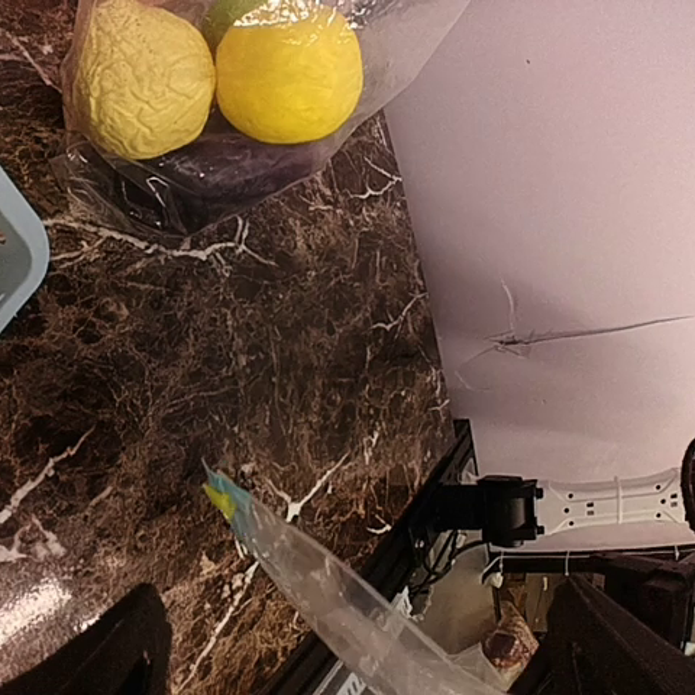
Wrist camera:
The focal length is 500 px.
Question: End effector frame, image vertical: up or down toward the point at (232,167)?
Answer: up

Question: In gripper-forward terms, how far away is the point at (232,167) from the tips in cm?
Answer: about 19.8 centimetres

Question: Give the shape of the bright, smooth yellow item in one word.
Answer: Round

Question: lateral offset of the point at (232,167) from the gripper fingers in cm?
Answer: left by 6.5 centimetres

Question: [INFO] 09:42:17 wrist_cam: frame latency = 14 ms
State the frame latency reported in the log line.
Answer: The reported frame latency is 14 ms.

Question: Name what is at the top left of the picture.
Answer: It is a clear plastic bag with yellow, rounded produce inside.

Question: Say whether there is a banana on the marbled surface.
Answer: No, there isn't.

